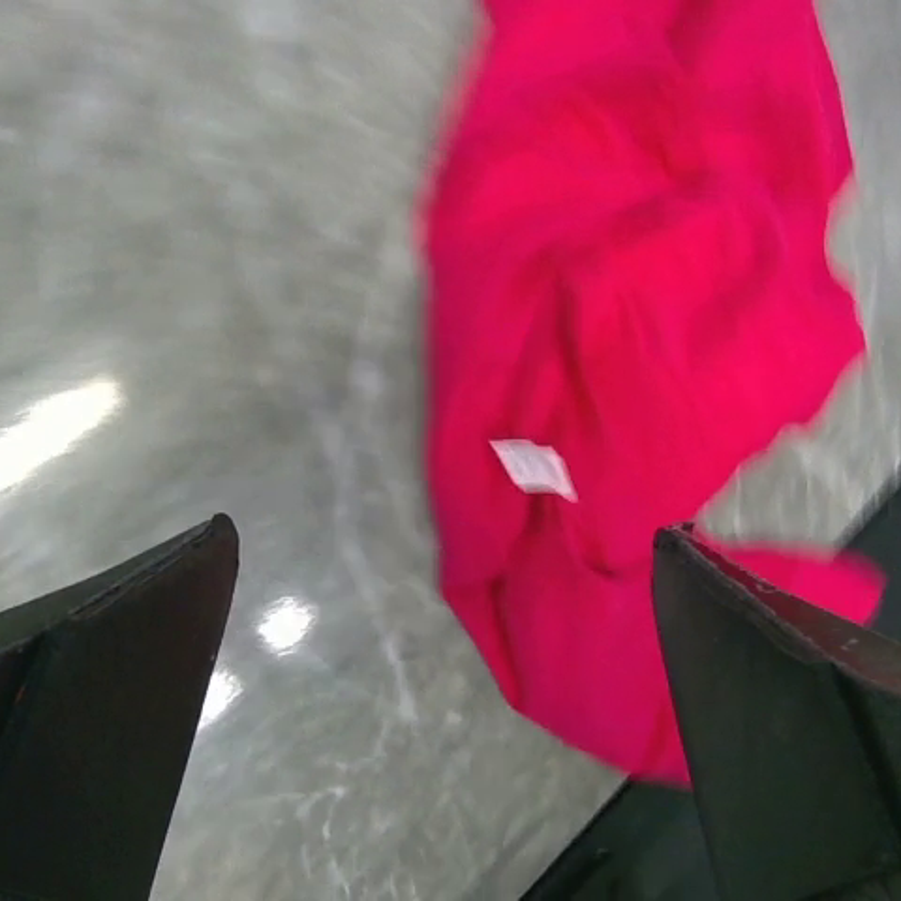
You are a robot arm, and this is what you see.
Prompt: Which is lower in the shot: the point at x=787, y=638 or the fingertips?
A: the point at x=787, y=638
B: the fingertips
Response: A: the point at x=787, y=638

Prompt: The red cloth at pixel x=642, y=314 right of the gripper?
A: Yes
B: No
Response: A: Yes

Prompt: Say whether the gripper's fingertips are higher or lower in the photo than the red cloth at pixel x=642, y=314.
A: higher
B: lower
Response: B: lower

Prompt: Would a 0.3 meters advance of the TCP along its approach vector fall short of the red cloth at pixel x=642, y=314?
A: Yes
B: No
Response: B: No

